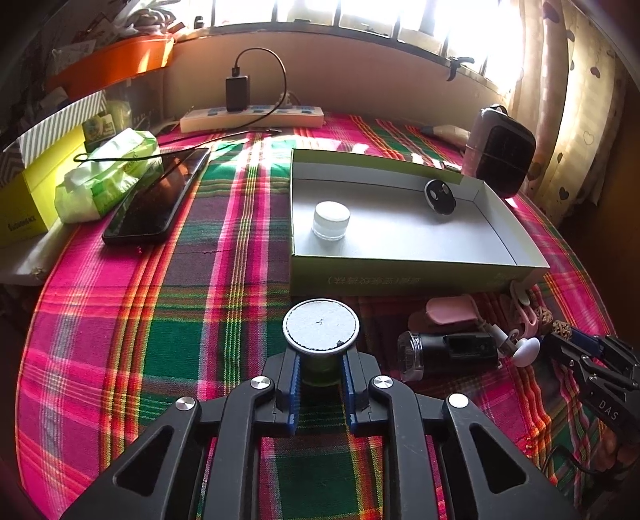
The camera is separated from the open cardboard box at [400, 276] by 14.2 cm.
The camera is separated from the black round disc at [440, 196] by 22.9 cm.
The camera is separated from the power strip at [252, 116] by 33.9 cm.
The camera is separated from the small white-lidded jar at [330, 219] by 17.2 cm.
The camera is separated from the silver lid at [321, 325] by 10.6 cm.
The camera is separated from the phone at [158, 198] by 19.1 cm.
